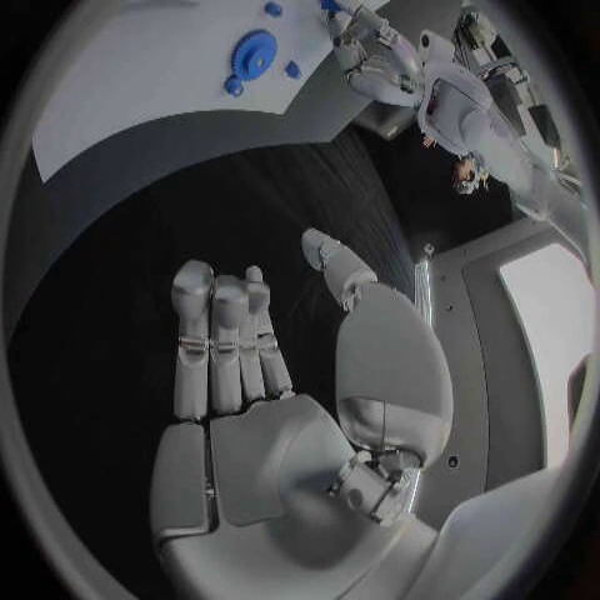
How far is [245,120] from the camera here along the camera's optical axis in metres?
0.237

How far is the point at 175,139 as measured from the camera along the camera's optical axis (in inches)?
6.39

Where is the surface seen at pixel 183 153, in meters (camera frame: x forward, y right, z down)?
(0.195, -0.178, -0.186)

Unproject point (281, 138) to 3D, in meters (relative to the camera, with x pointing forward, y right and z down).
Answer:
(0.381, -0.036, -0.351)

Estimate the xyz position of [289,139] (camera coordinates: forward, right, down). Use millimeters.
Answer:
(412, -16, -375)

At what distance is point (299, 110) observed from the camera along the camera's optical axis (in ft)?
1.013

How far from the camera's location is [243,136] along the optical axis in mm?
274

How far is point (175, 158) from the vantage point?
191mm

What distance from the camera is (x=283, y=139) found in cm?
39.3

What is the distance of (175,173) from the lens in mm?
233

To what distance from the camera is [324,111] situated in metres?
0.372

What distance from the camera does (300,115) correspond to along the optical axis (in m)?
0.330
